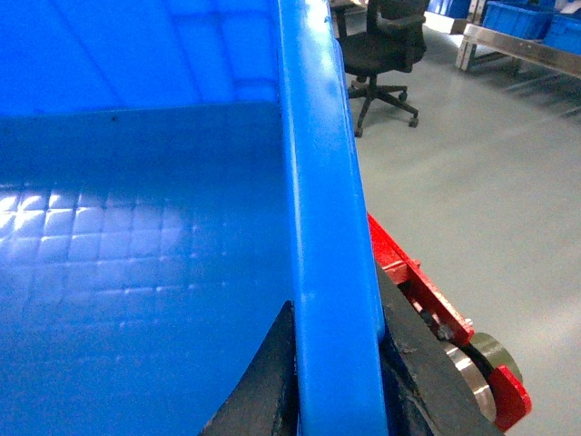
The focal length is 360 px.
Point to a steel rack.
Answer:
(508, 40)

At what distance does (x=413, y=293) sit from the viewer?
390 mm

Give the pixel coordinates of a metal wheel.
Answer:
(473, 374)

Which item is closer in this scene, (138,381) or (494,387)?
(138,381)

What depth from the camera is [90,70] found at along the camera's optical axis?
9.82 inches

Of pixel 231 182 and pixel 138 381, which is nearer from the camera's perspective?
pixel 138 381

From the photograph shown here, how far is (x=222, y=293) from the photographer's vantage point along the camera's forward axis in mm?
228

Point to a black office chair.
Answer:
(386, 40)

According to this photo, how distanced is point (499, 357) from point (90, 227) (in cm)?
35.7

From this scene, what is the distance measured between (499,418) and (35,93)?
1.522ft

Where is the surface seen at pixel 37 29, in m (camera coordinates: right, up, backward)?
(-0.156, 0.117, -0.216)

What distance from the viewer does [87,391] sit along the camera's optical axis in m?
0.211

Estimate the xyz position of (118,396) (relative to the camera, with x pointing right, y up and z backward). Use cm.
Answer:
(-10.4, -10.0, -20.9)

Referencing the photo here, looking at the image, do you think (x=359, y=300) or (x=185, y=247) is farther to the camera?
(x=185, y=247)

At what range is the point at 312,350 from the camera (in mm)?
67

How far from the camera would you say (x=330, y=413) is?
0.203ft

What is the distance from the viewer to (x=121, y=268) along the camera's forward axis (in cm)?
24.0

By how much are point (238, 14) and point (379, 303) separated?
204 mm

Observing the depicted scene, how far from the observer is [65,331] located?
0.225m

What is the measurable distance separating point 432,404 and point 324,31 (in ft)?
0.318
